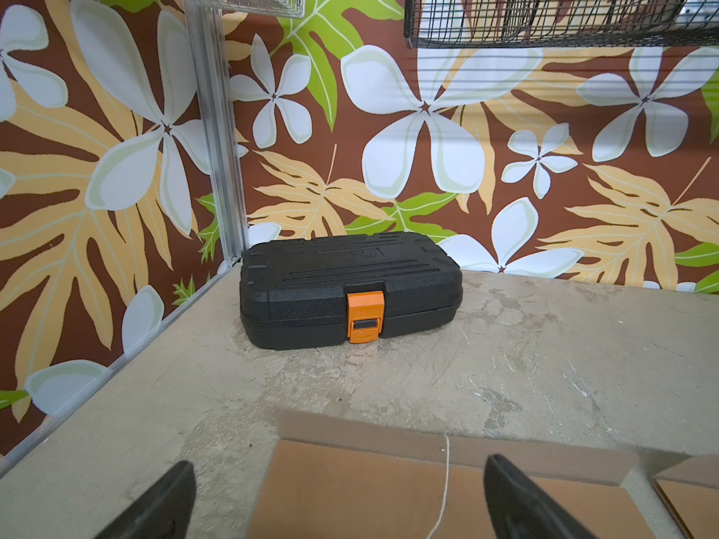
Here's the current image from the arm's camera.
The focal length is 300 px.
How far is the spot at pixel <574, 420> from me, looking through this camera in centimetres? -> roughly 25.6 centimetres
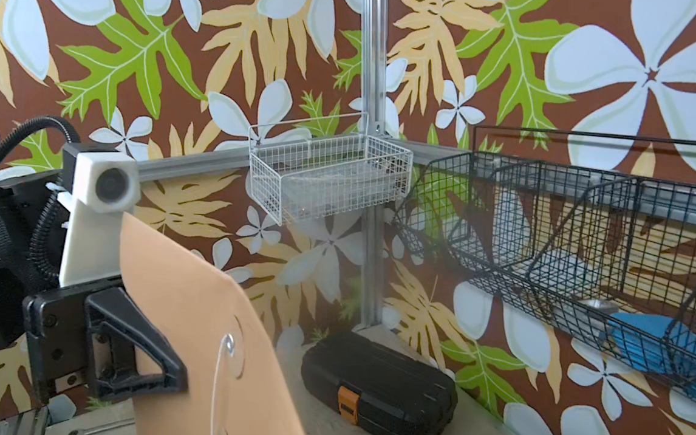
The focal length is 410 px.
How far is the spot at pixel <370, 158> from me, looking through this camera in centimetres? -> roughly 88.2 centimetres
